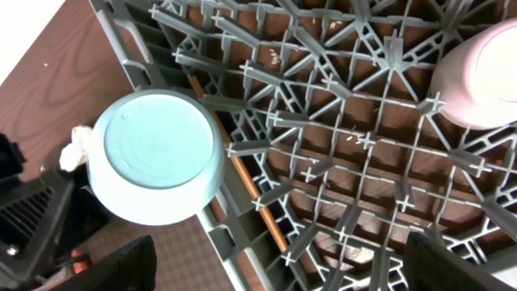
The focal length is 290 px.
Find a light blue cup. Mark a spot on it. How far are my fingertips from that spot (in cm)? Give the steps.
Where the fingertips would meet: pixel (279, 258), depth ~ 9.5 cm
Light blue cup: pixel (154, 158), depth ~ 22.3 cm
Forward = object depth - fingertip depth = 22.3 - 9.5 = 12.8 cm
Right of the fingertips ~ -9.6 cm
Down from the fingertips ~ -3.0 cm
Straight-line distance = sqrt(forward**2 + right**2 + down**2) = sqrt(12.8**2 + (-9.6)**2 + (-3.0)**2) = 16.3 cm
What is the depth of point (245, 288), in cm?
25.7
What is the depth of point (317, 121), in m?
0.312
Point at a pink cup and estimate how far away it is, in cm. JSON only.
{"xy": [506, 69], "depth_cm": 17.0}
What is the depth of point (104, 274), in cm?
6.8
